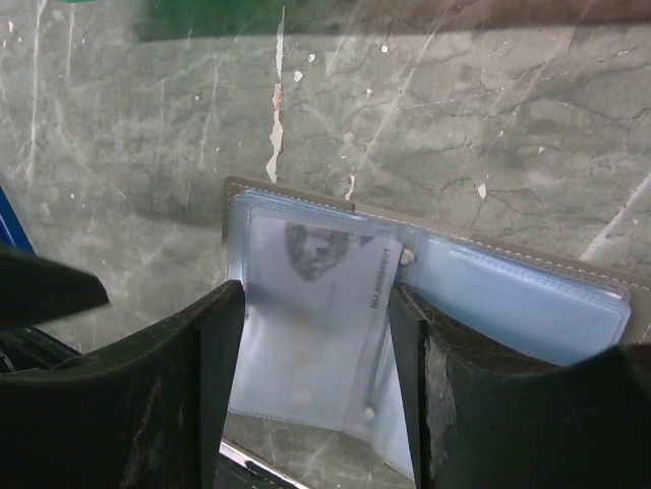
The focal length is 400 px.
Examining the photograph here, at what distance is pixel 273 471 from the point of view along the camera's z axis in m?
0.215

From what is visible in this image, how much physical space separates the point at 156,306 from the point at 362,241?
0.148 m

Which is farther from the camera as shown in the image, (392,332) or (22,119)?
(22,119)

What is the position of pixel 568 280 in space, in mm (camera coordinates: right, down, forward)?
(73, 12, 124)

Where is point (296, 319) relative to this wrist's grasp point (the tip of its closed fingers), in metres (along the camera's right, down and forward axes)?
(-0.011, 0.013, 0.004)

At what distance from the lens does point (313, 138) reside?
157 mm

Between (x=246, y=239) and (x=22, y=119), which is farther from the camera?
(x=22, y=119)

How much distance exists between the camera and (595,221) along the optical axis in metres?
0.119

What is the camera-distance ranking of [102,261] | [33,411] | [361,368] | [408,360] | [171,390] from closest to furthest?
[33,411] → [171,390] → [408,360] → [361,368] → [102,261]

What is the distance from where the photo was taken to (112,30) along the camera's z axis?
0.194 m

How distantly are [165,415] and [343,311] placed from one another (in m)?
0.082

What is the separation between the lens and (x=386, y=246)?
0.141m

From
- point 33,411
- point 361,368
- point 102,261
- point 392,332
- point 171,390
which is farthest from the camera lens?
point 102,261

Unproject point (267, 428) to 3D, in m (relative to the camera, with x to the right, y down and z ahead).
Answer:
(-0.035, 0.098, 0.210)

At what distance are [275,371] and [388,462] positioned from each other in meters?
0.066

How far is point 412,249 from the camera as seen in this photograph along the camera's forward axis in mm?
143

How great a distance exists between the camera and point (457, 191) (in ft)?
0.446

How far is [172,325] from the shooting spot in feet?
0.326

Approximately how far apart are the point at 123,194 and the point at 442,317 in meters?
0.190

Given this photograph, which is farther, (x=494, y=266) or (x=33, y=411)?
(x=494, y=266)

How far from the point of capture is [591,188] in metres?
0.118

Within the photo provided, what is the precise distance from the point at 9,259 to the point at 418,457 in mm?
145

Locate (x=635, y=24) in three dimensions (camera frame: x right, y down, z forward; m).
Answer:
(0.080, -0.057, 0.105)

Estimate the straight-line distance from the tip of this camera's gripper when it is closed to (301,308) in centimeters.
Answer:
1.2

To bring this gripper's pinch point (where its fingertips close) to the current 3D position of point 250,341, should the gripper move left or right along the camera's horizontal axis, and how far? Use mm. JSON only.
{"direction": "left", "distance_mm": 30}

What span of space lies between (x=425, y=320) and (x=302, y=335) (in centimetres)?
6.7

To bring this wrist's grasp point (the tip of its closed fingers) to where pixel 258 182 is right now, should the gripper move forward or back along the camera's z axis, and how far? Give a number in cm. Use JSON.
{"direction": "forward", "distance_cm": 2.5}
